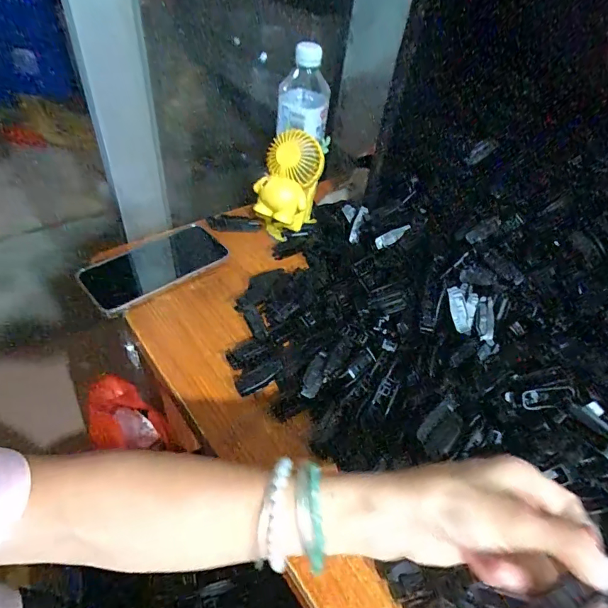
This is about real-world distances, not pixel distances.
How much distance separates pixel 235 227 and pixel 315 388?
0.28 m

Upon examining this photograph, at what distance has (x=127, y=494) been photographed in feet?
0.82

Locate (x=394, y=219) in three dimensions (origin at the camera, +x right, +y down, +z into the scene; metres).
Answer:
(0.110, -0.103, 0.505)

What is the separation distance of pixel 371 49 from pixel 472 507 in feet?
2.94

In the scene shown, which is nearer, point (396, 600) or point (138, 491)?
point (138, 491)

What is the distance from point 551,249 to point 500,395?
223 millimetres

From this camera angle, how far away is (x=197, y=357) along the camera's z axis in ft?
1.43

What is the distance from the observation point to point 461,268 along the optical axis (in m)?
0.46

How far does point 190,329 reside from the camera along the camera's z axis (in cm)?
45.8

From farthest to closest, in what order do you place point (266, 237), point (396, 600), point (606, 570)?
point (266, 237), point (396, 600), point (606, 570)

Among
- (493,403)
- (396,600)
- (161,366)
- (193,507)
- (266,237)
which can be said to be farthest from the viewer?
(266,237)

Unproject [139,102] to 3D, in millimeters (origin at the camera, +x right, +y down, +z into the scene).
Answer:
(-174, -214, 442)

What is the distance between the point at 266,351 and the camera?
433mm

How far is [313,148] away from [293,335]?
22.0 cm

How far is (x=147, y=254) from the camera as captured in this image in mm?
526

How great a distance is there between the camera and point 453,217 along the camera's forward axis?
50.1 cm

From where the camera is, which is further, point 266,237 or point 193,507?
point 266,237

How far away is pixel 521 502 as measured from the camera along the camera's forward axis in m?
0.21

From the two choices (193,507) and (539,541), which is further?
(193,507)

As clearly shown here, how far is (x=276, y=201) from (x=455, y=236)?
0.21 meters

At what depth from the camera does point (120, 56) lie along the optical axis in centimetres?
36.9

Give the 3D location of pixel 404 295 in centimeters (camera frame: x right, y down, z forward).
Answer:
(10.6, -0.9, 44.1)

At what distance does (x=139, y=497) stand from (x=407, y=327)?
0.916 ft
